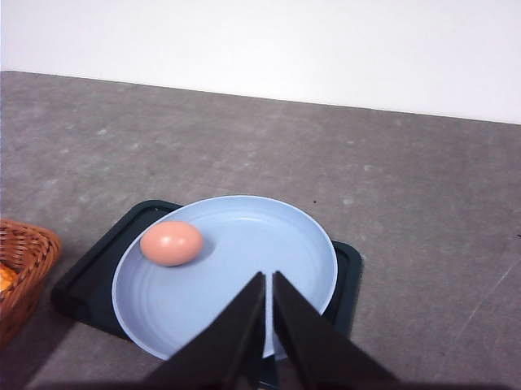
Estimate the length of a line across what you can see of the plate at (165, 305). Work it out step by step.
Physical size ≈ 19.5 cm
Opposite edges: (113, 279), (336, 274)
Size in pixels = sqrt((336 - 113)^2 + (279 - 274)^2) = 223 px
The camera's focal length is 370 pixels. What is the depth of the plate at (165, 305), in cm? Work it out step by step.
Depth = focal length * physical size / size in pixels = 370 * 19.5 / 223 = 32.4 cm
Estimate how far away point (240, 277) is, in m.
0.35
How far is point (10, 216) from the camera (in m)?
0.44
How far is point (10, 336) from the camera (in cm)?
30.4
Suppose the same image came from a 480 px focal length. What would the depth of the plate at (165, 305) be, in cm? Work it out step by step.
Depth = focal length * physical size / size in pixels = 480 * 19.5 / 223 = 42.0 cm
